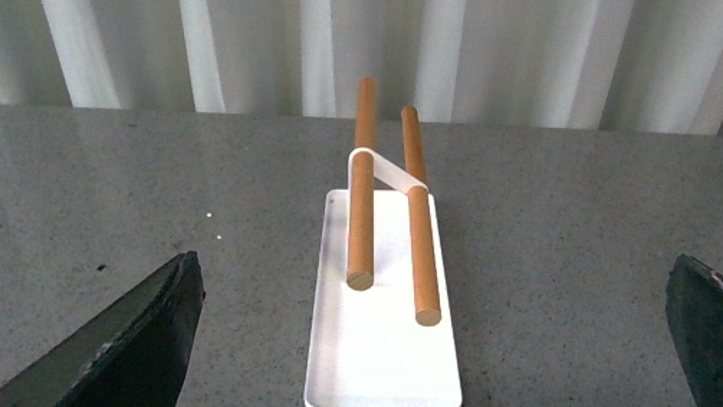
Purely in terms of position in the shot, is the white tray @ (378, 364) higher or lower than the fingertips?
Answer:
Lower.
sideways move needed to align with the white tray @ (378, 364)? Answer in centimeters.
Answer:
Left by 0.6 centimetres.
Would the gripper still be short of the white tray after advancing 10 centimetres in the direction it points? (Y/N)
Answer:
Y.
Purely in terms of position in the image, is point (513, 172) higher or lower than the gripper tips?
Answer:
Higher.
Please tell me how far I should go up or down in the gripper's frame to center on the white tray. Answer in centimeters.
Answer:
Down by 26.2 centimetres.
